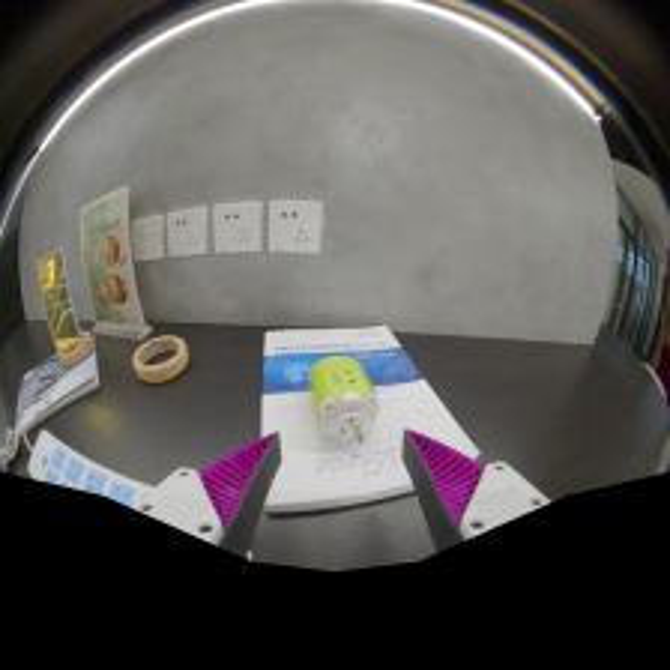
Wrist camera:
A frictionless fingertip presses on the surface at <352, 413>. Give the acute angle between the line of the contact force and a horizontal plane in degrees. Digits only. 17
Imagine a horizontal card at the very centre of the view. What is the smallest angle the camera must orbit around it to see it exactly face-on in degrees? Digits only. 61
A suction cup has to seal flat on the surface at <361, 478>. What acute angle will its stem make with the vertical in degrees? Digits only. 1
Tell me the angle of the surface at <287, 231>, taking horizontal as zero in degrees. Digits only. 88
